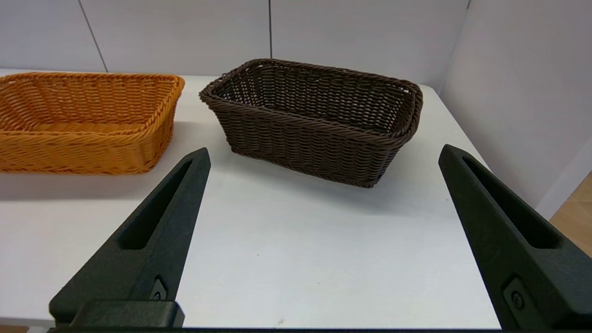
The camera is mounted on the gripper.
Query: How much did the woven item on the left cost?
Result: The photo doesn't show its price, so I can't tell.
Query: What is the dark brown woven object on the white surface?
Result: It is a basket.
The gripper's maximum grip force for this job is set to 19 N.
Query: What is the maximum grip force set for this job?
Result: 19 N
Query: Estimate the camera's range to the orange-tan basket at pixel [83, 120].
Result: About 512 millimetres
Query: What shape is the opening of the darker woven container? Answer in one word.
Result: Rectangular
